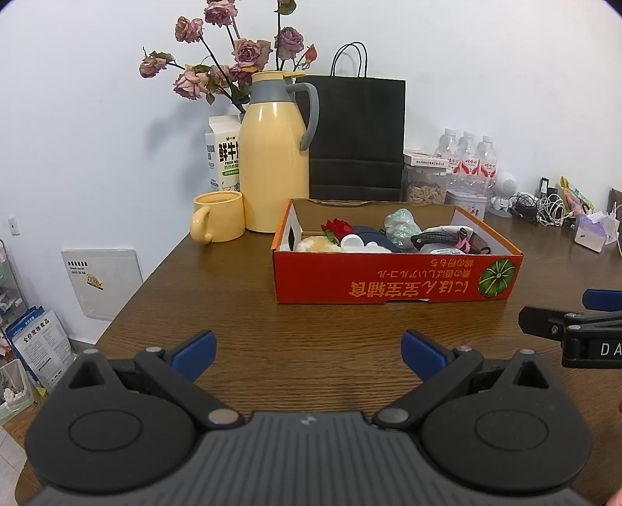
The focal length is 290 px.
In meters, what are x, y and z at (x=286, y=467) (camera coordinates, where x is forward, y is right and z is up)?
(0.044, -0.004, -0.039)

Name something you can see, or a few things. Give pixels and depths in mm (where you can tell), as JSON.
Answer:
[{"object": "crumpled iridescent wrapper", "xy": [402, 225], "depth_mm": 451}, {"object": "black braided cable", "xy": [437, 237]}, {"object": "orange cardboard box", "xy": [396, 278], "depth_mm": 323}, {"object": "yellow thermos", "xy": [274, 156], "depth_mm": 493}, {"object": "red flower", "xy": [337, 226], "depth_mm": 390}]

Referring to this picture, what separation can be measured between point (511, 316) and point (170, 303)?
44.8 centimetres

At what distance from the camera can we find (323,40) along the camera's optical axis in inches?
23.41

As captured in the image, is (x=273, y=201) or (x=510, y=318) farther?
(x=273, y=201)

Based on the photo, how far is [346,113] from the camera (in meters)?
0.593

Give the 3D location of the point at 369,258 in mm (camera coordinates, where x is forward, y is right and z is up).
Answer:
(310, 65, 2)

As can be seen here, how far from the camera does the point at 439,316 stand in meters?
0.318

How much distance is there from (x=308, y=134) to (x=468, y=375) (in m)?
0.481

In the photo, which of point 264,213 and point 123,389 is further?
point 264,213

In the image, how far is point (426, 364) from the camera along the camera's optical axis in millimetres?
107

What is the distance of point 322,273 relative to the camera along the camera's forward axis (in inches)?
12.64

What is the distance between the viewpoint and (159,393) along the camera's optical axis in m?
0.070

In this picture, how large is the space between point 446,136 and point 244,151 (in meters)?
0.541

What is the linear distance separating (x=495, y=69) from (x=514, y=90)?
0.303ft

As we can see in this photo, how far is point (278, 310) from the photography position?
0.335m

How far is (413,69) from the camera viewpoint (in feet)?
2.029

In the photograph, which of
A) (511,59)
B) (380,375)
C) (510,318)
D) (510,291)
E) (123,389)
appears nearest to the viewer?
(123,389)
